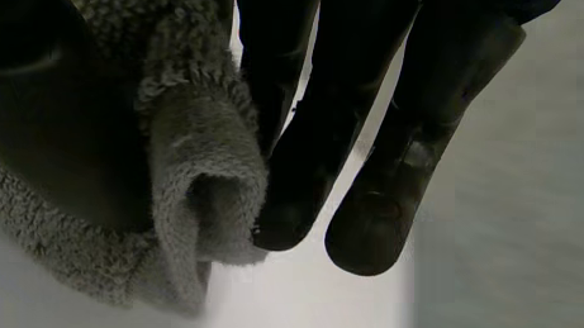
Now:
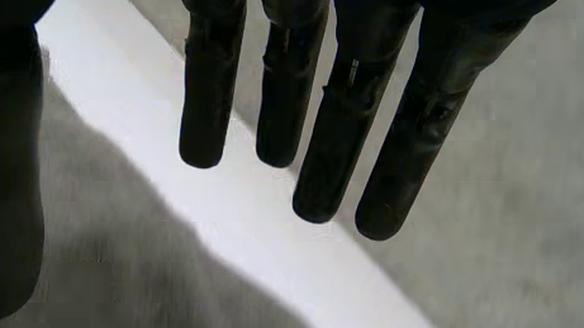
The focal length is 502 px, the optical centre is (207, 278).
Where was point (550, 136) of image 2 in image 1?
out of view
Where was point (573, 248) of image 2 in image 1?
out of view
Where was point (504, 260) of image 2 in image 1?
out of view
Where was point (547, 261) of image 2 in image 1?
out of view
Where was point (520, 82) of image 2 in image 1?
out of view
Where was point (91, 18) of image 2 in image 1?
out of view
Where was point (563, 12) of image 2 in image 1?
out of view
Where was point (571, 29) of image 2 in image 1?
out of view
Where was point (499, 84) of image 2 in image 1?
out of view
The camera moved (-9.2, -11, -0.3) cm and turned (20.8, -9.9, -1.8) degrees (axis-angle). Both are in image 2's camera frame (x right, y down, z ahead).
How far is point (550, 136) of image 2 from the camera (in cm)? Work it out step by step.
In image 1: out of view, so can't triangulate
Estimated depth: about 49.9 cm
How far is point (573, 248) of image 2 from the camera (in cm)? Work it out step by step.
In image 1: out of view, so can't triangulate
Estimated depth: about 51.0 cm
